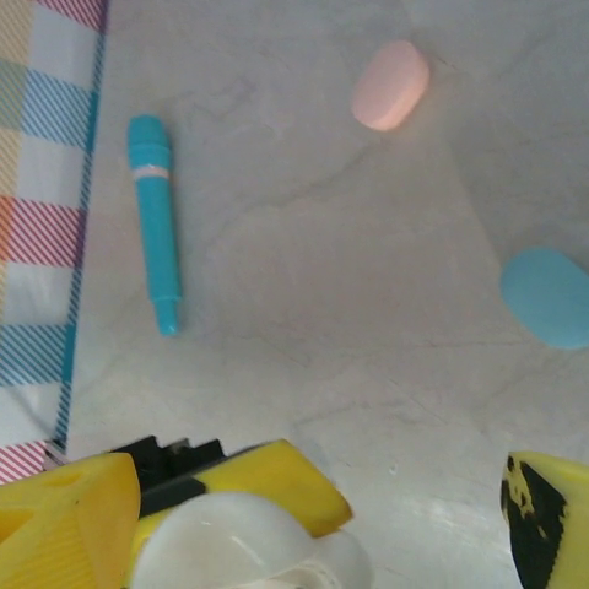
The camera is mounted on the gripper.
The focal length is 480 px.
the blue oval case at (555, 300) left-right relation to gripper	right
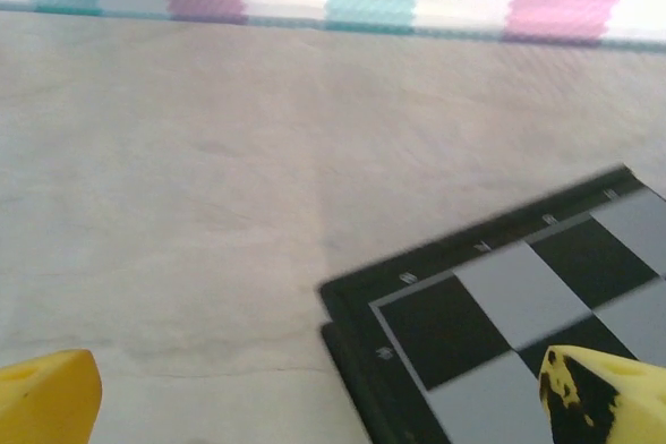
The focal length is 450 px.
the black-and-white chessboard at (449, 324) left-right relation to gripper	right
